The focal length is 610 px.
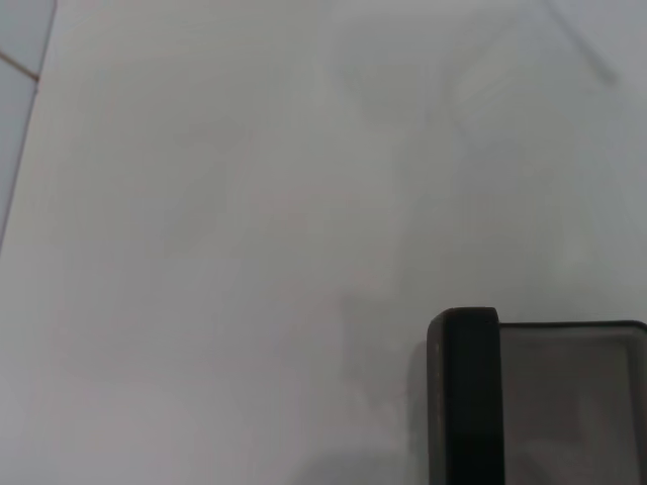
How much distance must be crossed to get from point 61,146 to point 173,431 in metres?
0.196

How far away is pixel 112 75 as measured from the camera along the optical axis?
388mm

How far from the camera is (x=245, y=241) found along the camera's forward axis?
32.1cm

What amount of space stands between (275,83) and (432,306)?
0.154 m

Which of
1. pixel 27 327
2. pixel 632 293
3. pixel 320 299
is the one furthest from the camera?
pixel 27 327

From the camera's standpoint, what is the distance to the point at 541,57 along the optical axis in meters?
0.290

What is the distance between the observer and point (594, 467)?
0.797 feet

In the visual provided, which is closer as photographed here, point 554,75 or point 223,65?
point 554,75

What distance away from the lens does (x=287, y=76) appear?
341 mm

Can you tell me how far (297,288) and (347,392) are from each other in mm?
56

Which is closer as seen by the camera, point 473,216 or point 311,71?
point 473,216

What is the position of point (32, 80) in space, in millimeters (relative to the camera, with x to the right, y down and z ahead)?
(-183, -107, 402)

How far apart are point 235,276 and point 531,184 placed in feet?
0.493

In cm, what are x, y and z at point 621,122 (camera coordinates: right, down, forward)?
(13.1, -5.3, 26.8)

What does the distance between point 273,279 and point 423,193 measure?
8.5 cm

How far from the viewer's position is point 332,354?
287 mm

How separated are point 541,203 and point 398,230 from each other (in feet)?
0.210

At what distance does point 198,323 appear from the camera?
0.318 meters

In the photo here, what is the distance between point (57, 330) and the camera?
13.75 inches

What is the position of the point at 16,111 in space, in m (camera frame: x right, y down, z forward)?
(-0.189, -0.085, 0.392)

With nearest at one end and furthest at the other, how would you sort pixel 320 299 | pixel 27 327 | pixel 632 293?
pixel 632 293, pixel 320 299, pixel 27 327

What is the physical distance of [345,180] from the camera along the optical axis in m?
0.310
